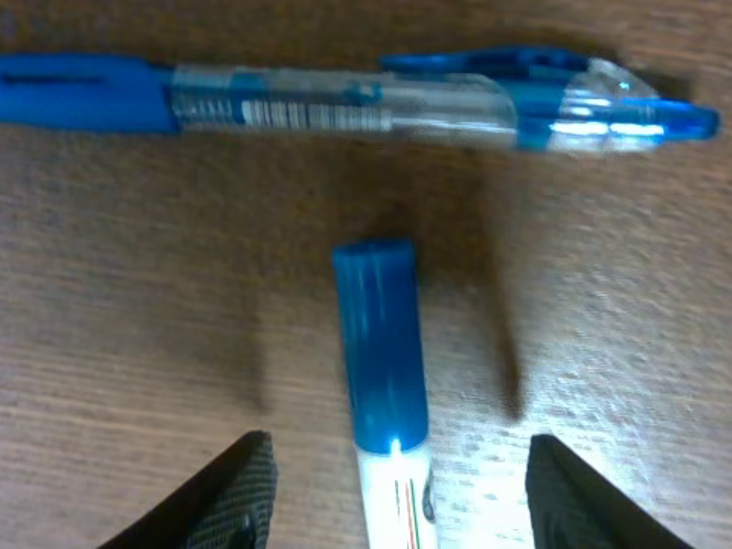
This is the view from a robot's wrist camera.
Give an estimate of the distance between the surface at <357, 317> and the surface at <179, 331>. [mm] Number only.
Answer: 40
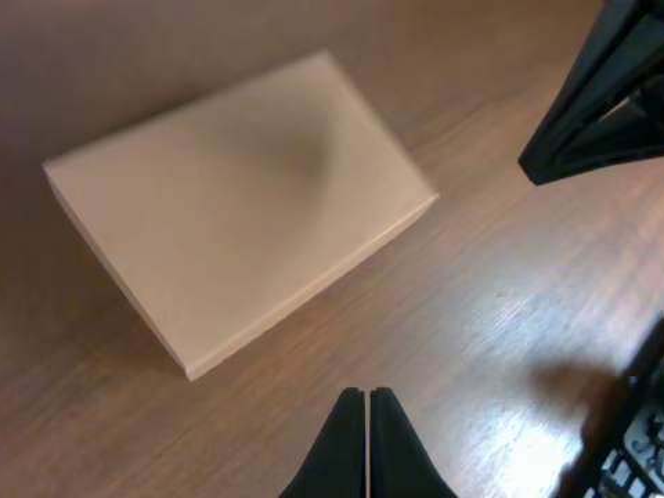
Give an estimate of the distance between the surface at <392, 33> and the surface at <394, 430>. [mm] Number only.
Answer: 517
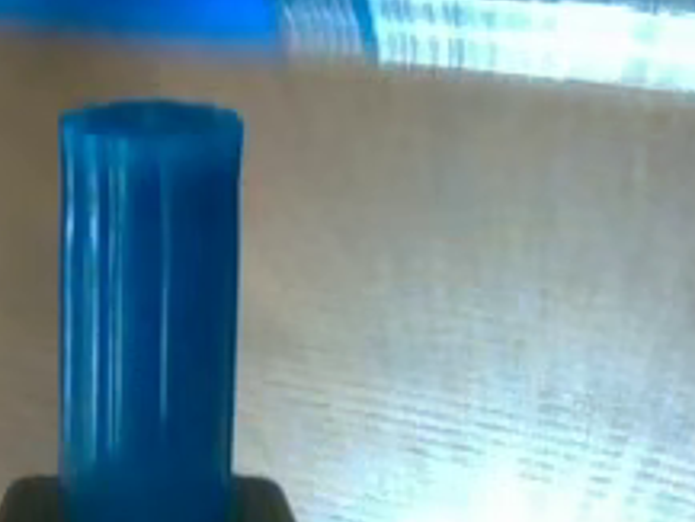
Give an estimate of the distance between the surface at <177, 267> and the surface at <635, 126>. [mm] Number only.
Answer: 83
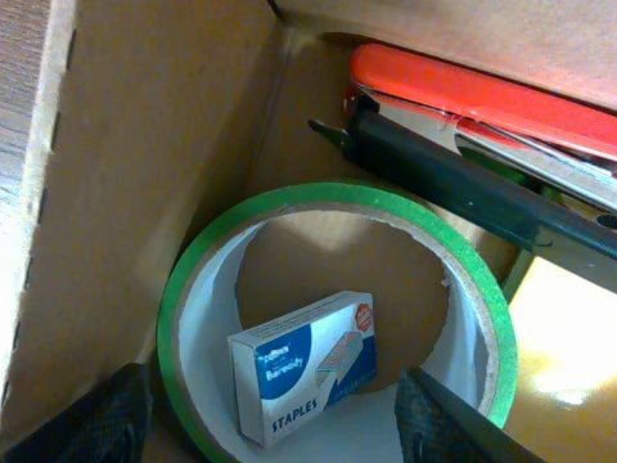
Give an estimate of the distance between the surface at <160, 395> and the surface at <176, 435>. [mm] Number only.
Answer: 13
